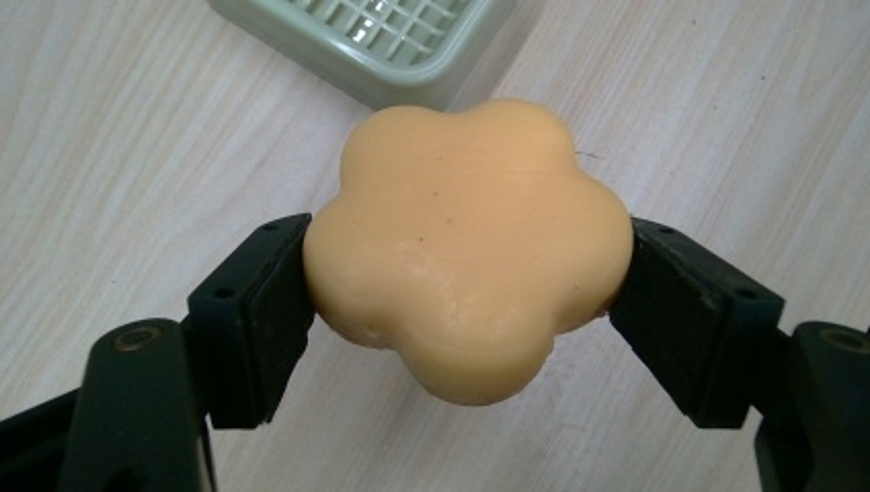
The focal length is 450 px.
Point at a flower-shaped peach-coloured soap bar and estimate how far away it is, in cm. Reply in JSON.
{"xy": [468, 236], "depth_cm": 7.9}
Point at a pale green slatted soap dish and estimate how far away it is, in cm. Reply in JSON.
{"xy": [394, 50], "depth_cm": 16.8}
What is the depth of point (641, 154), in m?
0.185
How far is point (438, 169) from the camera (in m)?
0.086
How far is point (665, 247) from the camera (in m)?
0.083
